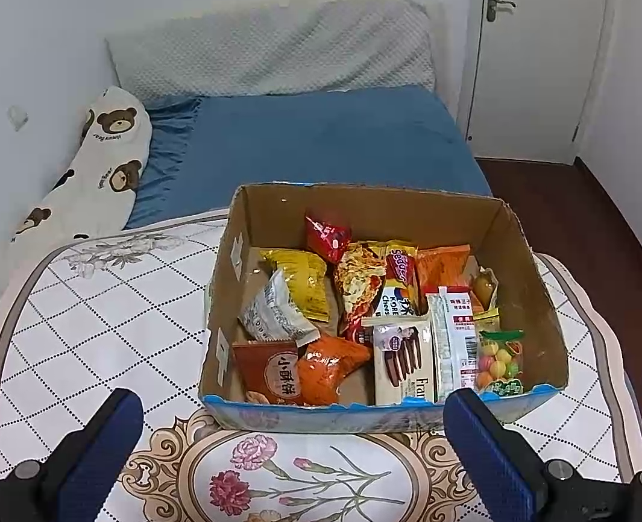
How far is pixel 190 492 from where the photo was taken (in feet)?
0.966

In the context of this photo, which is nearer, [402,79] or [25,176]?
[25,176]

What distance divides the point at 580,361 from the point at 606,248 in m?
1.534

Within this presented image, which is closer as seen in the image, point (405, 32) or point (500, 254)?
point (500, 254)

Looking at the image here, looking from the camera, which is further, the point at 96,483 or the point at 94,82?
the point at 94,82

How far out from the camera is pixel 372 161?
1.137 metres

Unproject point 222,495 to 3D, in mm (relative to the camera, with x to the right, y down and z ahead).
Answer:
(-93, 224, 294)

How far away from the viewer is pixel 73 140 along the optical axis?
114.8 centimetres

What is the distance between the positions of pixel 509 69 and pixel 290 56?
3.481 feet

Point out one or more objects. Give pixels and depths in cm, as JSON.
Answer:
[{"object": "bear-print pillow", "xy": [96, 163], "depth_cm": 110.7}, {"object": "yellow bag", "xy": [300, 280], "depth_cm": 40.3}, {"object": "white chocolate-biscuit box", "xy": [400, 361], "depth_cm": 34.0}, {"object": "open cardboard box", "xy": [524, 258], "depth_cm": 38.5}, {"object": "blue sheet", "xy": [319, 140], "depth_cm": 123.4}, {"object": "grey headboard cushion", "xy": [276, 49], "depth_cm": 139.6}]

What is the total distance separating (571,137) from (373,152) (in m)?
1.451

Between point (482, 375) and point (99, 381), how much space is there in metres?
0.407

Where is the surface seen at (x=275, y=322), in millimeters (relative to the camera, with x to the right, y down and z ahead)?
(-43, 58, 349)

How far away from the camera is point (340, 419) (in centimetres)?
28.2

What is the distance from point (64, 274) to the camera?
415 mm

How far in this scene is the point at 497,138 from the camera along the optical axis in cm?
177.0

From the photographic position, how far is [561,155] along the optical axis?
1813mm

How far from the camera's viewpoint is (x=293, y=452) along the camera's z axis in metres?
0.325
